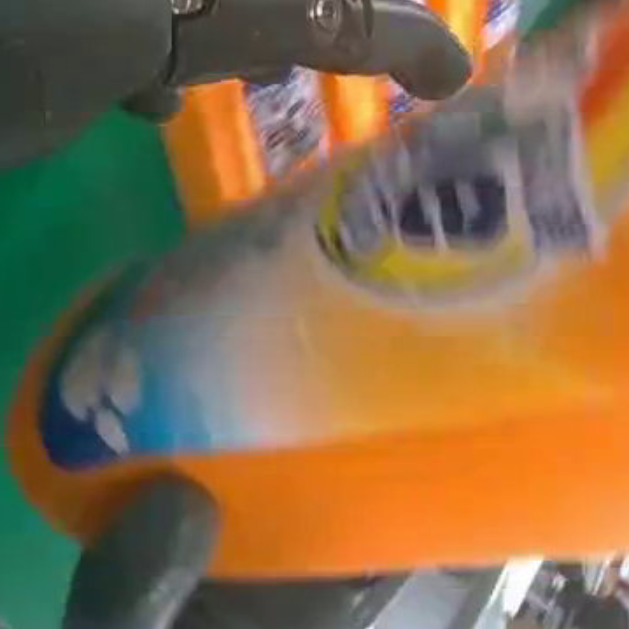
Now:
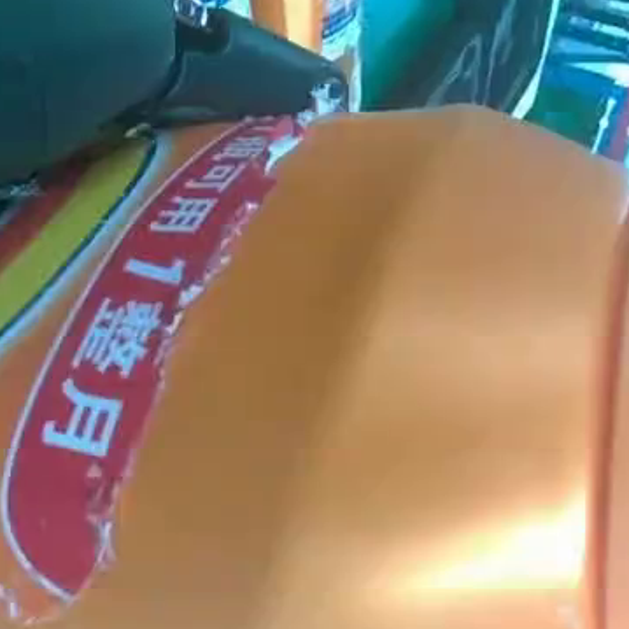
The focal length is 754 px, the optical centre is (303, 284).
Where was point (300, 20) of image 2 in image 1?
[465, 2]
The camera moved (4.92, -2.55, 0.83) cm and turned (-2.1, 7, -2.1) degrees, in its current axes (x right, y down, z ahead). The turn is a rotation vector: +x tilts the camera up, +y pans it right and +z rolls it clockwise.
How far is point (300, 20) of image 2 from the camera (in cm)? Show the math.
In image 1: (465, 2)
Lens distortion: small
Corrected for the turn = (465, 2) rotated by (2.1, -7, 2.1) degrees = (383, -20)
Parallax in x = 383 - 300 = 83 px
Pixels from centre = 383 - 303 = 80 px
Depth = (focal length * move right - pixels from centre * move ahead) / parallax = (754 * 4.92 - 80 * 0.83) / 83 = (3709.68 - 66.4) / 83 = 3643.28 / 83 = 43.9 cm
